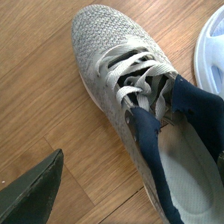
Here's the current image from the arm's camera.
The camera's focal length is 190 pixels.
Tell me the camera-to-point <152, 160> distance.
About 10.6 centimetres.
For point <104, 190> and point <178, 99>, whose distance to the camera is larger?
Point <104, 190>.
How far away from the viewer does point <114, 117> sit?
About 14.8 centimetres.
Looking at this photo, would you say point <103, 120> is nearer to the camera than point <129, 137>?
No.
